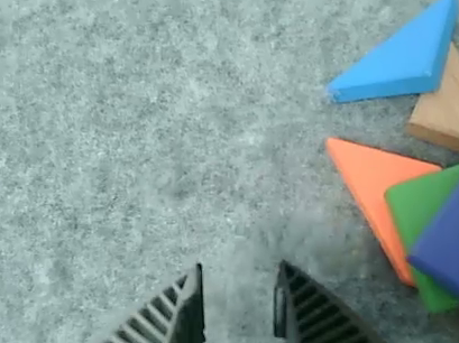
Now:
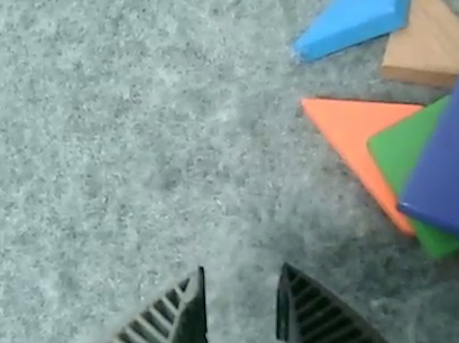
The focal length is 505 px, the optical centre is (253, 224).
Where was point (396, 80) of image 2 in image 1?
[418, 137]
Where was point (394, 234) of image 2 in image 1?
[393, 281]
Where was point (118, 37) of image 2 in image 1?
[155, 42]
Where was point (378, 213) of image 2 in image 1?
[382, 259]
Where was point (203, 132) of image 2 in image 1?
[224, 150]
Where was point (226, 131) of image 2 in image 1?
[248, 153]
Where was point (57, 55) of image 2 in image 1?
[91, 46]
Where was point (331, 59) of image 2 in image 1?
[359, 106]
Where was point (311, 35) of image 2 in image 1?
[346, 80]
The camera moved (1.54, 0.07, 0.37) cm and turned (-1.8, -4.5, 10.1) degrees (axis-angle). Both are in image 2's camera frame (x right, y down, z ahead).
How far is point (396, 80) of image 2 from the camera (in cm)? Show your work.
Same point in image 1: (418, 137)
Lens distortion: small
With the camera's turn undone = (418, 137) rotated by (1.8, 4.5, -10.1) degrees = (444, 86)
Disparity in x = 444 - 396 = 48 px
Pixels from centre = 444 - 253 = 191 px
Depth = (focal length * move right - pixels from centre * move ahead) / disparity = (505 * 1.54 - 191 * 0.37) / 48 = (777.7 - 70.67) / 48 = 707.03 / 48 = 14.7 cm
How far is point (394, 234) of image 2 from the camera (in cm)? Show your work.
Same point in image 1: (393, 281)
Lens distortion: small
With the camera's turn undone = (393, 281) rotated by (1.8, 4.5, -10.1) degrees = (443, 237)
Disparity in x = 443 - 394 = 49 px
Pixels from centre = 443 - 253 = 190 px
Depth = (focal length * move right - pixels from centre * move ahead) / disparity = (505 * 1.54 - 190 * 0.37) / 49 = (777.7 - 70.3) / 49 = 707.4 / 49 = 14.4 cm
